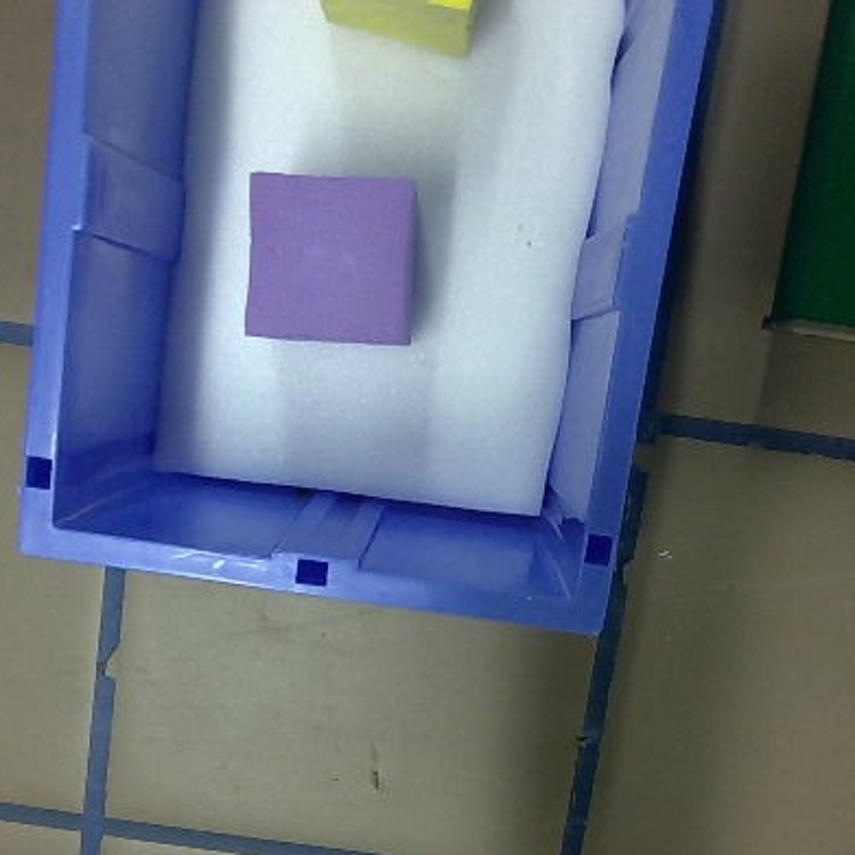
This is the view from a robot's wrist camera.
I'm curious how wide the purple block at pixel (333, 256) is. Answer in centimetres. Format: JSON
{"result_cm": 6.0}
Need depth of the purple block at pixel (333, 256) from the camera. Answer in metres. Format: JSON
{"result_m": 0.368}
